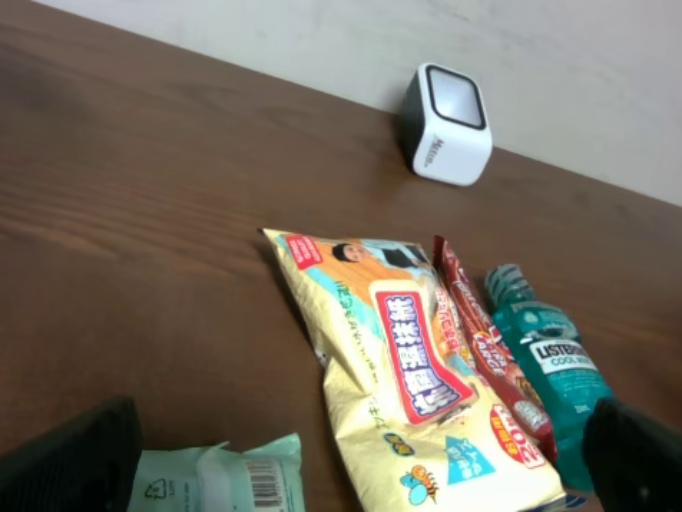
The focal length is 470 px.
the pale green packet located at (208, 481) along-axis offset from the fingertips: 6.2 centimeters
lateral correction for the mouthwash bottle located at (536, 327): right
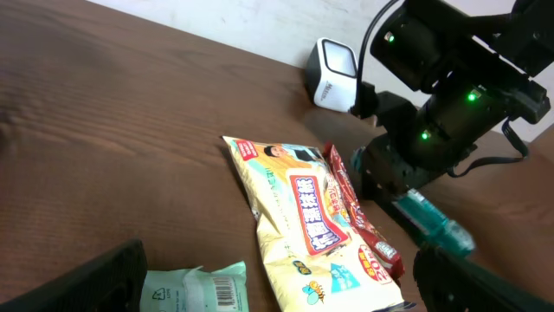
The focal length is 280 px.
the red packet located at (385, 252) along-axis offset from the fingertips: 13.7 centimeters
lateral correction for the red packet located at (385, 252): right
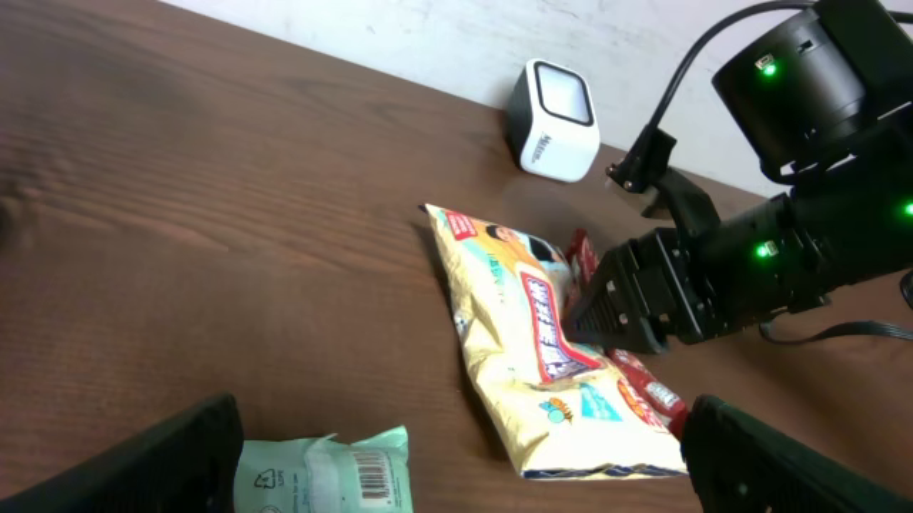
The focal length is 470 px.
the barcode located at (375, 483) along-axis offset from the fingertips: 6.6 centimeters
lateral correction for the pale green packet located at (305, 475): left
